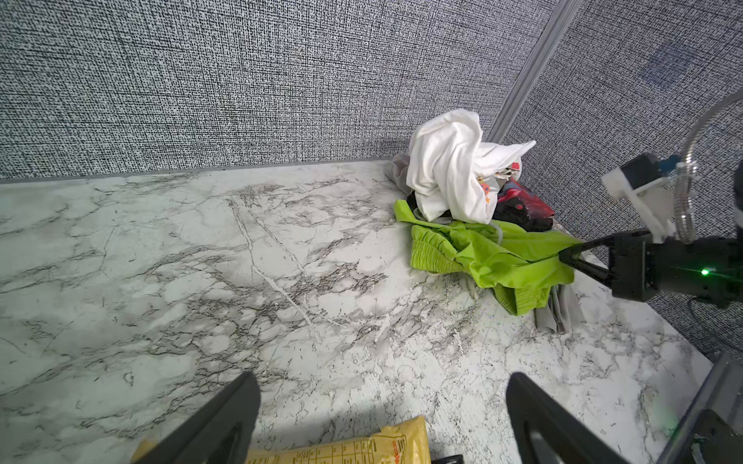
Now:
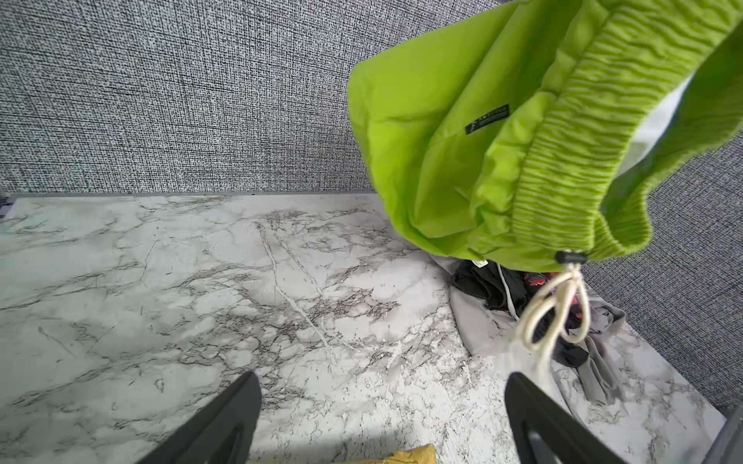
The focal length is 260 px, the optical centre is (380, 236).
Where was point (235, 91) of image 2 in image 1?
[186, 49]
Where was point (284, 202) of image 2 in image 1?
[258, 176]
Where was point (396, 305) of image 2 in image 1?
[383, 277]
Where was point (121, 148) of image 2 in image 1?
[62, 124]
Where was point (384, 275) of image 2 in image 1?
[370, 247]
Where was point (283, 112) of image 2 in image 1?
[246, 73]
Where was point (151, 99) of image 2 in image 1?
[87, 63]
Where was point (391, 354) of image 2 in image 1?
[379, 327]
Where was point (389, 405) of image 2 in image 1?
[378, 379]
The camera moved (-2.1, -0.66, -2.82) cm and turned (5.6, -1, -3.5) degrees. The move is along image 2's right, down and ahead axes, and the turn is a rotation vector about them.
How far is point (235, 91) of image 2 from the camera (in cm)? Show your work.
Same point in image 1: (186, 49)
Lens distortion: small, but non-square pixels can throw off triangulation
Depth ≈ 47.5 cm
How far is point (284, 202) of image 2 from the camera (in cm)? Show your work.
Same point in image 1: (258, 176)
Lens distortion: small
Without the rotation = (258, 176) rotated by (-5.6, 1, 3.5) degrees = (269, 196)
Shift in x = 269 - 284 = -15 px
Pixels from centre = 269 - 380 = -111 px
Depth = (focal length * move right - pixels from centre * move ahead) / shift = (260 * (-2.1) - (-111) * (-2.82)) / (-15) = (-546 - 313.02) / (-15) = -859.02 / (-15) = 57.3 cm
